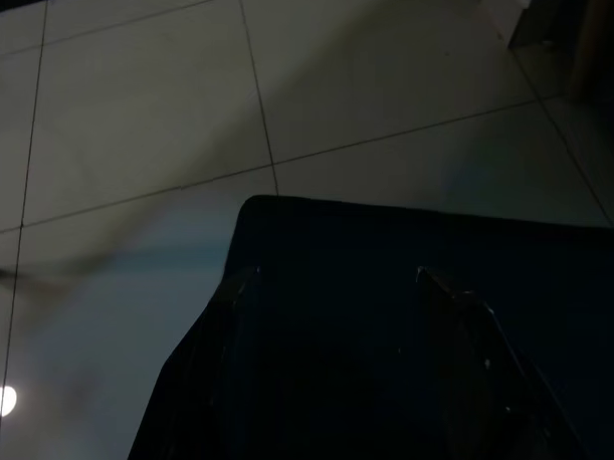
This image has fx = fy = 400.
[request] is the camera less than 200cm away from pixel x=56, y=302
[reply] Yes
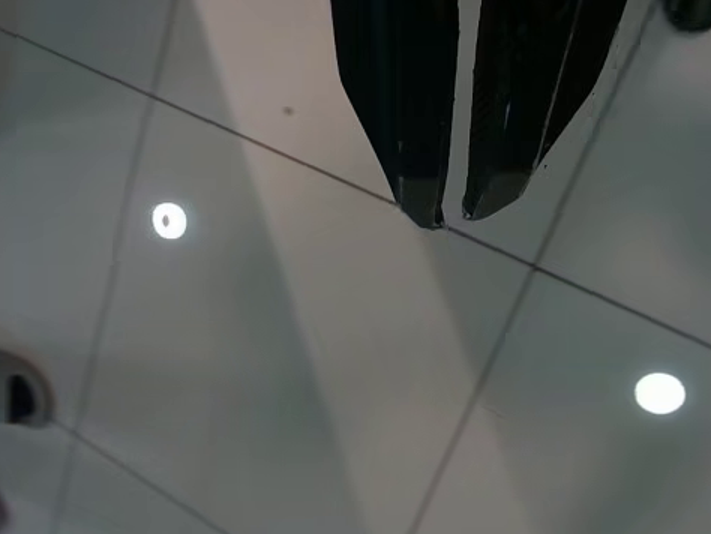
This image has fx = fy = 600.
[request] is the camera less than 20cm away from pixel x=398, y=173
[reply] Yes
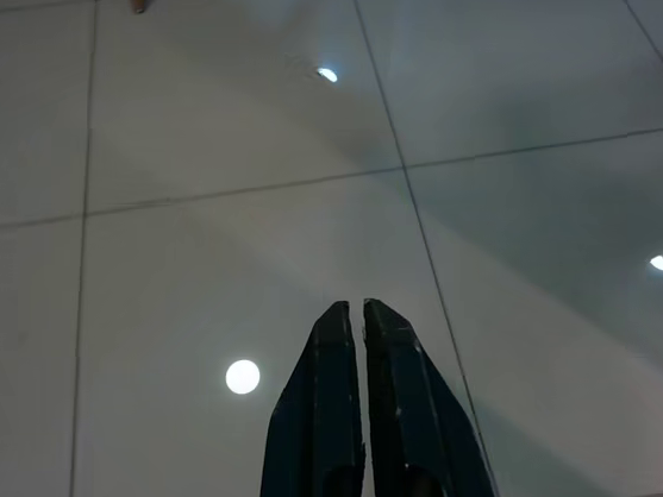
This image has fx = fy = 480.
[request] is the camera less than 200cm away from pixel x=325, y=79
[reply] Yes
